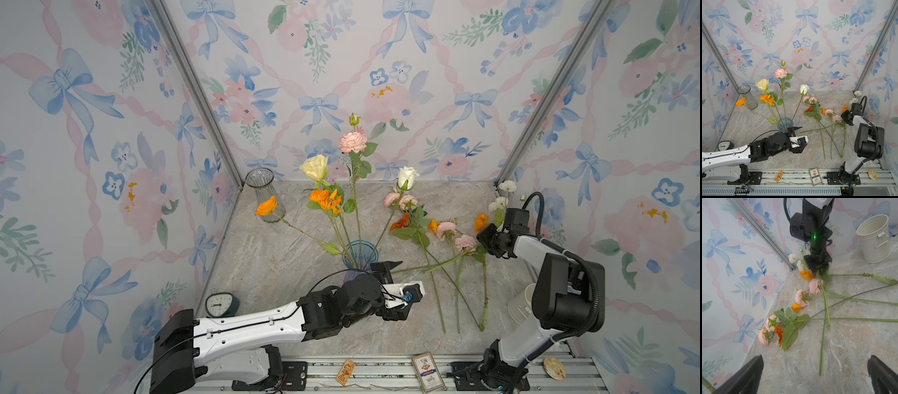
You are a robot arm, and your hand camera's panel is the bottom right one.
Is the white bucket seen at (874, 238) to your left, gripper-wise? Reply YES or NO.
NO.
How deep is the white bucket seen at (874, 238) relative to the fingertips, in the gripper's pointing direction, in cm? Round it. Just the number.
33
